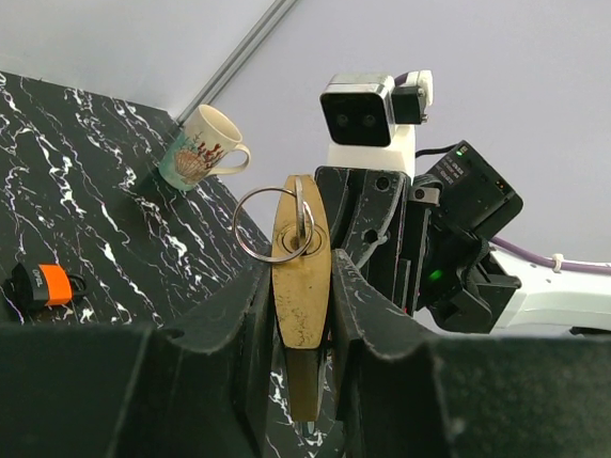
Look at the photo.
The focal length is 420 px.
is the padlock thinner than 9.3 centimeters across
True or false?
True
Can you tell how far the padlock is from the camera?
39.3 centimeters
Give the true size of the padlock along its longest axis.
6.5 centimeters
